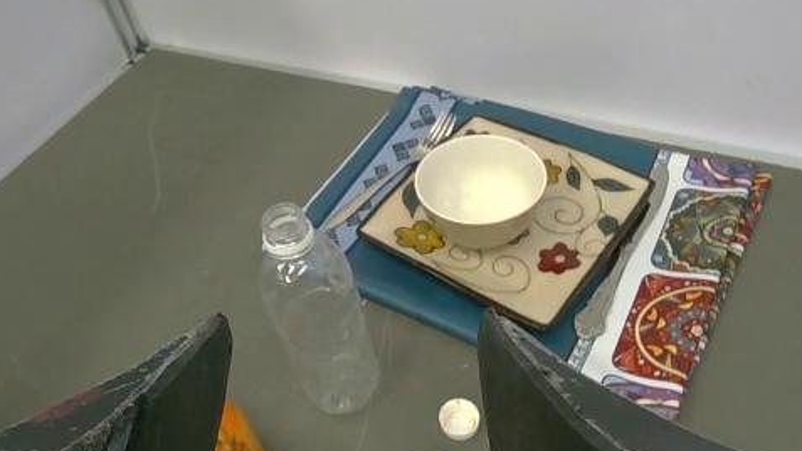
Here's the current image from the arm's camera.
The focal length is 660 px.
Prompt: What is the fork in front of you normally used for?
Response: Picking up and eating food.

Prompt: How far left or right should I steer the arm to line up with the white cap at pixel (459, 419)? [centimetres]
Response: right 7.4 cm

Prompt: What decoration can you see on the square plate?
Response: It has flowers, leaves and curling swirls on a cream background, with a dark rim.

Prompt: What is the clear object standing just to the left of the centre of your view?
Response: It is an empty clear plastic bottle with no cap on it.

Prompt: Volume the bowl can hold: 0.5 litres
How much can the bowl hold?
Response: 0.5 litres.

